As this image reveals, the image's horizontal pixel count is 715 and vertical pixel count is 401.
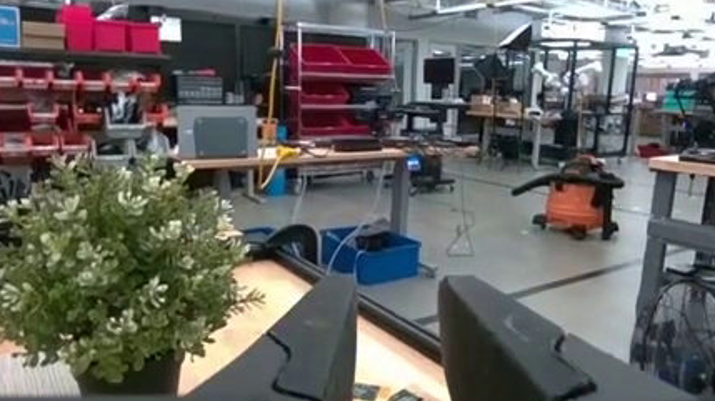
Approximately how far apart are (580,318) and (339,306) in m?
2.884

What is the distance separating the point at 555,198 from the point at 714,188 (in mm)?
1386

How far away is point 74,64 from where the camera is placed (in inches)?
79.05

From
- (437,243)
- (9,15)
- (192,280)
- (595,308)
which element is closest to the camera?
(192,280)

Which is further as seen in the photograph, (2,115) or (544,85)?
(544,85)

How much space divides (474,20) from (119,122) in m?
4.371

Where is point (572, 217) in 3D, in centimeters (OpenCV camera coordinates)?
(158.9, 12.3, 402.2)

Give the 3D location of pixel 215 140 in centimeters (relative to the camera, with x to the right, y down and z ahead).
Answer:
(-62.1, -26.3, 233.9)

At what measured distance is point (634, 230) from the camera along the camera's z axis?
13.866ft

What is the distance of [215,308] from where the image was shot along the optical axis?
36.0cm

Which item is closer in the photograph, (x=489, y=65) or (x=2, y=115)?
(x=2, y=115)

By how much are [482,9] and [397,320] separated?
5.453 m

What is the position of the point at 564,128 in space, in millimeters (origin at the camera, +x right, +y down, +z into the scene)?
(2041, -710, 5364)

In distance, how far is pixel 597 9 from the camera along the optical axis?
5353 mm

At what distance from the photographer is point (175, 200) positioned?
0.375 metres

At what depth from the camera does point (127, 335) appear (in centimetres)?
32.4

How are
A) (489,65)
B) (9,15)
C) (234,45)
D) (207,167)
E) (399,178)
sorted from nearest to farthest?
(9,15)
(207,167)
(399,178)
(234,45)
(489,65)

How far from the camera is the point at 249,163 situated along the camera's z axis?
2.355m

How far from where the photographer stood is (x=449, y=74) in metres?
5.228

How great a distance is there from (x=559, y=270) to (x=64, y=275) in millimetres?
3336

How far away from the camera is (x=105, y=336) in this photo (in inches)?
12.83

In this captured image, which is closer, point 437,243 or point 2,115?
point 2,115

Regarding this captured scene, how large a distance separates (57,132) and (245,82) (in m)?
2.664
